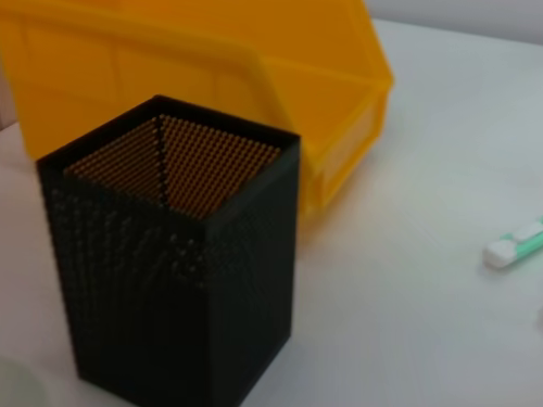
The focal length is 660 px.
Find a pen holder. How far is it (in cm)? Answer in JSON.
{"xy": [178, 296], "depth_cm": 23.1}
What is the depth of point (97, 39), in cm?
35.2
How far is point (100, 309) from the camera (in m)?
0.26
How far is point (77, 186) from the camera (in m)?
0.23
